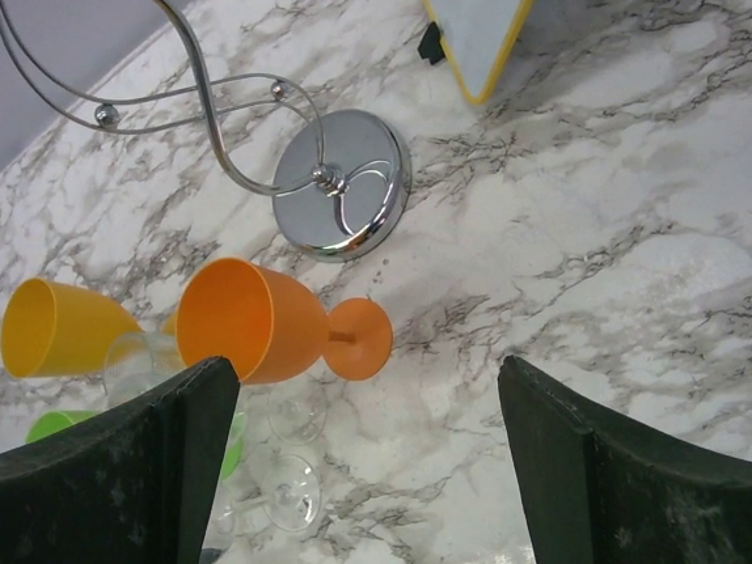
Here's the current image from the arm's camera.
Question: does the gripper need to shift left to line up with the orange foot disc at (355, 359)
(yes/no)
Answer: yes

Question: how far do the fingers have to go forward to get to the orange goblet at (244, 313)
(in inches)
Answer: 5.8 in in the pointing direction.

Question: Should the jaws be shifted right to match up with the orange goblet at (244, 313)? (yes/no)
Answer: no

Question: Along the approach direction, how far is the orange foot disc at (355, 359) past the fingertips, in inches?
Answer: Estimated 7.0 in.

